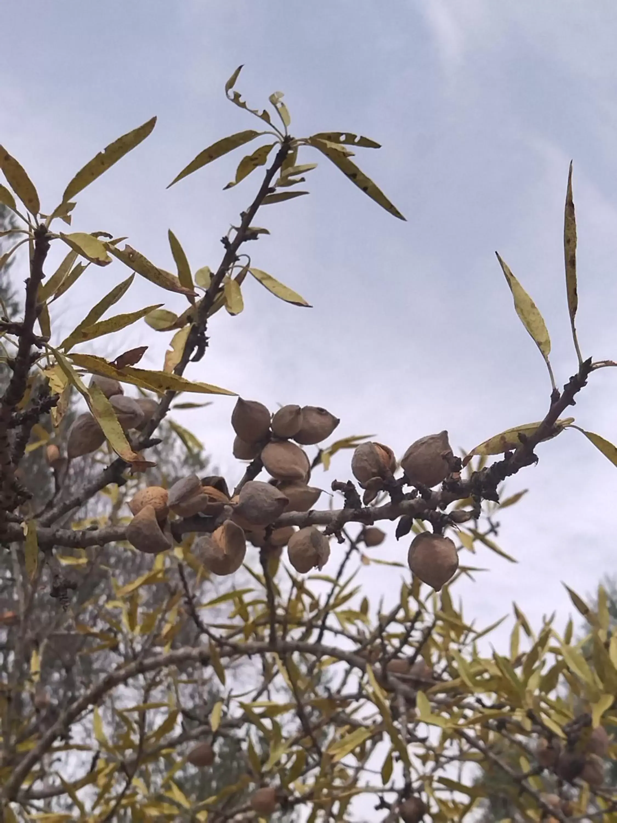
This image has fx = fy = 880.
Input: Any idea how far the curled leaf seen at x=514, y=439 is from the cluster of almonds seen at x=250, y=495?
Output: 15.7 cm
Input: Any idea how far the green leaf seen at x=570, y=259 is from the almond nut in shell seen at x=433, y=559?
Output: 18.7 cm
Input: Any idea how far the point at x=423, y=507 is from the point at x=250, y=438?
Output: 16.0 cm
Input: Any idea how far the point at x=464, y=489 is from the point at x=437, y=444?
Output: 4.5 cm
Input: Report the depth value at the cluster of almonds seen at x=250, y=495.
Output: 52.4 cm
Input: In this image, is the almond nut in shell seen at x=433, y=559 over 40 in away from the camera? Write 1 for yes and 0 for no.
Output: 0
